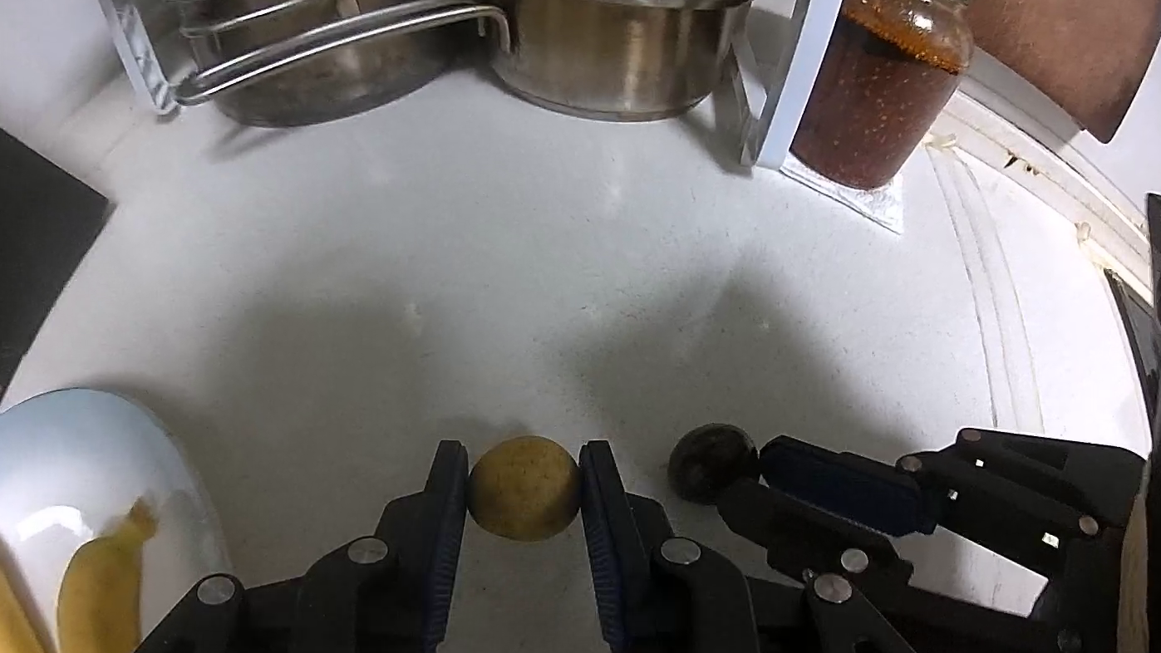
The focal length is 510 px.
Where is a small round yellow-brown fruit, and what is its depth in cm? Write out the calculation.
Position in the image: (526, 480)
Edge pixels: (523, 436), (523, 541)
Apparent size = 541 - 436 = 105 px
Actual size ≈ 2.4 cm
Distance from the camera = focal length × actual size / apparent size = 510 × 2.4 / 105 = 11.7 cm
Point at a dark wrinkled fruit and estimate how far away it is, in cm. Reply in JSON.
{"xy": [715, 454], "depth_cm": 13.8}
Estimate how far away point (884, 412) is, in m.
0.170
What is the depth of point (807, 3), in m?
0.147
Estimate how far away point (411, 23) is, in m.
0.211
